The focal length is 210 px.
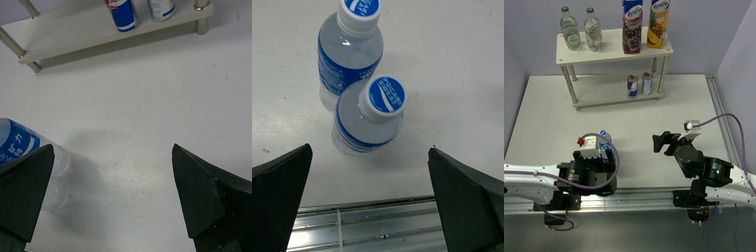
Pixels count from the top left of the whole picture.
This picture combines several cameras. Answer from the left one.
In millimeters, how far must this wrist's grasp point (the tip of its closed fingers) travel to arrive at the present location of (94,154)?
283

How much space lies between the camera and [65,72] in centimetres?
55.7

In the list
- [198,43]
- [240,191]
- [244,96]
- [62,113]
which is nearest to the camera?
[240,191]

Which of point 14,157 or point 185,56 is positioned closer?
point 14,157

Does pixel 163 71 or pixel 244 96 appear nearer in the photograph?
pixel 244 96

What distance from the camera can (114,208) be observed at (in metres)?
0.36

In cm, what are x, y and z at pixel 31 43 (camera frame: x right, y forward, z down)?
(-26.2, 55.5, -22.7)

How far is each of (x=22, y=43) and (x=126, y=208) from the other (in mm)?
524

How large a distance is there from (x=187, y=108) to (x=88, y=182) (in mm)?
241

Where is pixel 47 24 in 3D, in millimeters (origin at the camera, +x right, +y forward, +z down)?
(-220, 569, -287)

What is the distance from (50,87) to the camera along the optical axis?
55.3 cm

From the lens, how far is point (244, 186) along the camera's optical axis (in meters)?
0.08

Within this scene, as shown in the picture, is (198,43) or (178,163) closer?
(178,163)

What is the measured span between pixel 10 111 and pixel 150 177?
438 mm

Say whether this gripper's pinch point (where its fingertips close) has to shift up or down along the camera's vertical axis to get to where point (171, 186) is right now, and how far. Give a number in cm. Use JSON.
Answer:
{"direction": "down", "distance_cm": 8.4}

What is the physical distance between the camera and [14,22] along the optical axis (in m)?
0.78

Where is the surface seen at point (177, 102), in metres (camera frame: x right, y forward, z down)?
(0.101, 0.410, -0.047)

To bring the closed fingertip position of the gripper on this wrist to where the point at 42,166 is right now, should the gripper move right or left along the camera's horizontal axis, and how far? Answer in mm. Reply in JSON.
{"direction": "left", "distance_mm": 42}

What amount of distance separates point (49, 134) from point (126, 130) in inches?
7.71

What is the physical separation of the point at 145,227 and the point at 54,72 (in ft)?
1.50

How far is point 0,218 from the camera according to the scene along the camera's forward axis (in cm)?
8.4

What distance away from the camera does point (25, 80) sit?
0.60 meters

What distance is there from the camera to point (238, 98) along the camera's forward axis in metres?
0.37

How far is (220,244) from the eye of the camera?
3.17 inches

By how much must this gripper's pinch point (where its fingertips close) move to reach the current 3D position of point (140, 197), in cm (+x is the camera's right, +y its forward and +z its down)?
(3.5, 20.9, 10.6)

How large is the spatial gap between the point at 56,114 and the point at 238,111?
395 millimetres

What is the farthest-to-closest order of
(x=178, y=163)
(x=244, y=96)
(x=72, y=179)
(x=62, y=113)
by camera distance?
(x=62, y=113) > (x=72, y=179) > (x=244, y=96) > (x=178, y=163)
